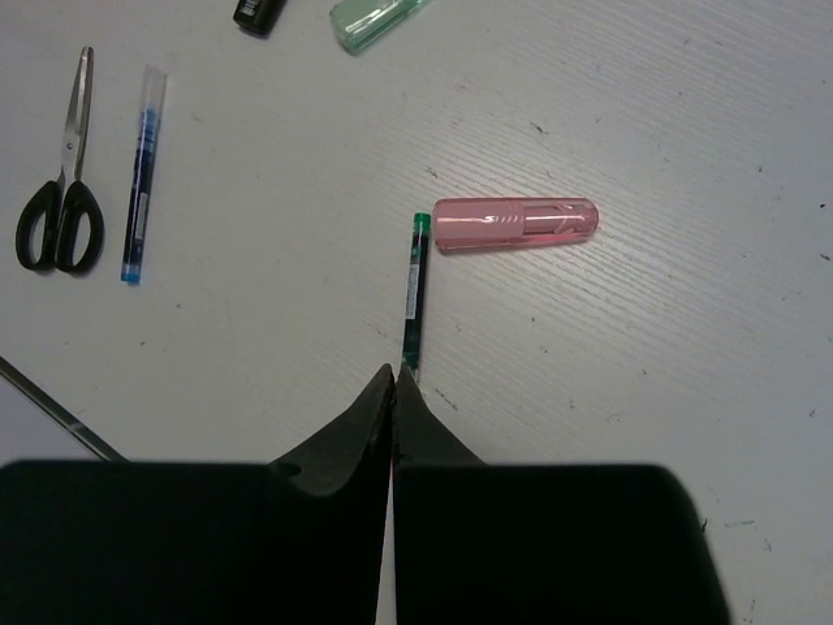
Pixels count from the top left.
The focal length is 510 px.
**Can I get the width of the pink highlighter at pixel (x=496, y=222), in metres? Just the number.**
0.025

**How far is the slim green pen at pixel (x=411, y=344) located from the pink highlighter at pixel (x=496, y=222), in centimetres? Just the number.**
7.9

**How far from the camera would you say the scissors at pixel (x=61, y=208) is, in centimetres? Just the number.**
34.0

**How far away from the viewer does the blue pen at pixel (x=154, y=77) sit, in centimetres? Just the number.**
33.5

